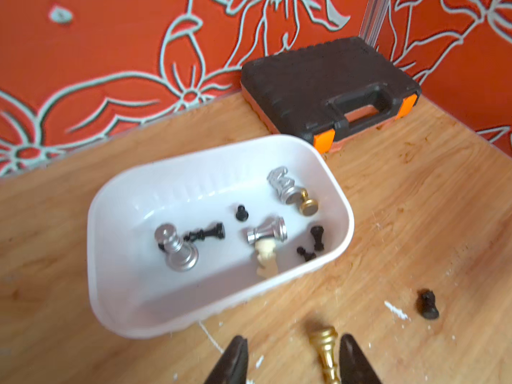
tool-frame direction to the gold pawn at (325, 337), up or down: down
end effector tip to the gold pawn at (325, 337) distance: 15.4 centimeters
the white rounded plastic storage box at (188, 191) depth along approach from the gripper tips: 21.7 centimeters
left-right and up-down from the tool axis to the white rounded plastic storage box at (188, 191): left by 12.9 centimeters / down by 3.0 centimeters
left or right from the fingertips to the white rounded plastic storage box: left
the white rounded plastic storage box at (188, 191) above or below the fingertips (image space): above
